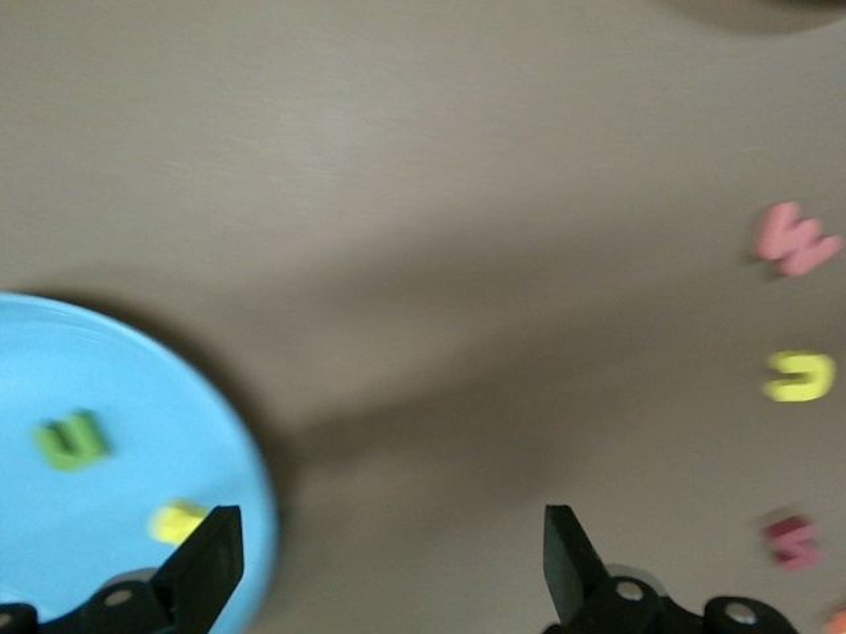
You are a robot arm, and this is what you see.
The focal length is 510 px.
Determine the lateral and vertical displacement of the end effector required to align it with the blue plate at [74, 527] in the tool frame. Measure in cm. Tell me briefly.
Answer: Move 15.3 cm left and 3.9 cm down.
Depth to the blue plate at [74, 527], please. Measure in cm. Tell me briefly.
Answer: I'd say 23.6 cm.
